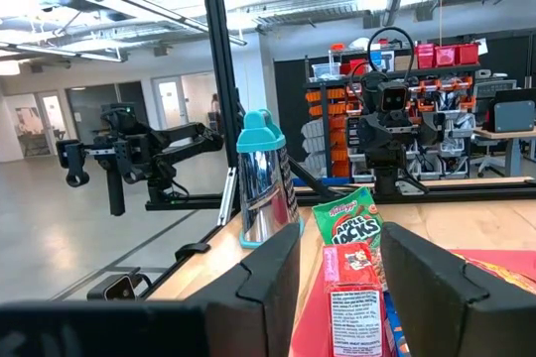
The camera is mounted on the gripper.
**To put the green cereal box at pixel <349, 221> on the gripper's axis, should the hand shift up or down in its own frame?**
Down

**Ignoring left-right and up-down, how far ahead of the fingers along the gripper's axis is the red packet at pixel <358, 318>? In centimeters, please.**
About 8.7 cm

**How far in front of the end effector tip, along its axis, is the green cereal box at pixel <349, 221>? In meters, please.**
About 0.235 m

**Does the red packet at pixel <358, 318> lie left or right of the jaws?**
Right

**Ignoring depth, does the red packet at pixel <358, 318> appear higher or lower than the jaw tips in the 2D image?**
Lower

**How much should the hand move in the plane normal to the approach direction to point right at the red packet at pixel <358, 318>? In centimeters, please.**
Right by 2.6 cm, then down by 12.0 cm

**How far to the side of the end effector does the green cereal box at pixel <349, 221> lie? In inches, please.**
Right by 1.5 in

